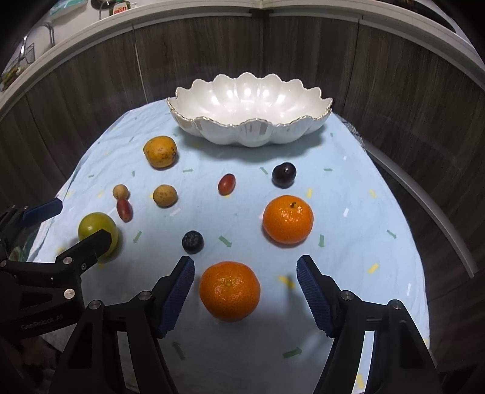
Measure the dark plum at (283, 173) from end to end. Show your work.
Real size: about 3.1 cm
Opposite edges: (279, 187), (287, 162)
Apparent size = sqrt((287 - 279)^2 + (187 - 162)^2) = 26 px
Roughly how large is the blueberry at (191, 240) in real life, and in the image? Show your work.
Real size: about 2.1 cm
Opposite edges: (187, 232), (198, 252)
Apparent size = sqrt((198 - 187)^2 + (252 - 232)^2) = 23 px
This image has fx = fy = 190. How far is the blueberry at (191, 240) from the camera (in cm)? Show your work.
Distance = focal length * real size / apparent size = 190 * 2.1 / 23 = 17.3 cm
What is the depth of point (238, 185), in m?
0.221
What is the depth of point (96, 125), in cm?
40.5
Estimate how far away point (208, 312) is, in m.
0.131
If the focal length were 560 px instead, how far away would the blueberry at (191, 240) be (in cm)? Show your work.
Distance = focal length * real size / apparent size = 560 * 2.1 / 23 = 51.1 cm
